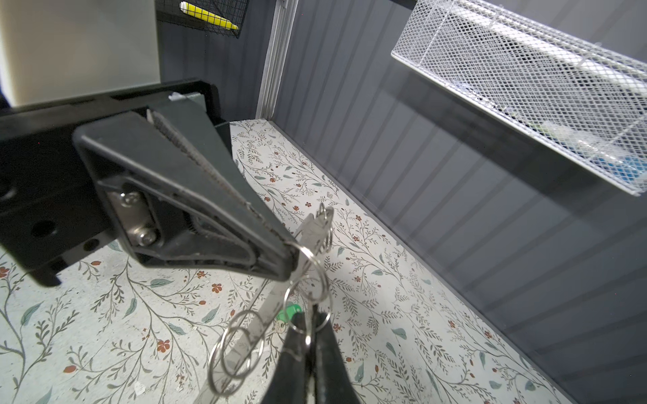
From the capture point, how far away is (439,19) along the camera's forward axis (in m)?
0.38

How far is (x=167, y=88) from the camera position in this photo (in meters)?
0.12

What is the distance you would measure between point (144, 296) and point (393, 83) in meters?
0.64

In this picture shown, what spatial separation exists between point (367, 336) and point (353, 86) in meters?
0.57

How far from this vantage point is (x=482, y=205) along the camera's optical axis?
1.642 feet

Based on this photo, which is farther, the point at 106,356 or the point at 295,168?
the point at 295,168

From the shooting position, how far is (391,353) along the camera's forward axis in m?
0.40

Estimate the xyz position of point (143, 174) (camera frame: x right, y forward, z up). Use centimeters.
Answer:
(-5.8, 7.8, 0.7)

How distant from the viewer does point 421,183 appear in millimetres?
578

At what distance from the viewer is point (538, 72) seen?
34.4 centimetres

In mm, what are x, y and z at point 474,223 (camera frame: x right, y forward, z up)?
(375, 520, -59)

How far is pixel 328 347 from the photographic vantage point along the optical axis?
0.238 feet

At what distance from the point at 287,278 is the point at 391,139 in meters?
0.59

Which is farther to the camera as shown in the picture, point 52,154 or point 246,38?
point 246,38

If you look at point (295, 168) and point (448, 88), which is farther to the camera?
point (295, 168)

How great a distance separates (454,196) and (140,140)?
0.60 m

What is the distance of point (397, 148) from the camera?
0.59 metres
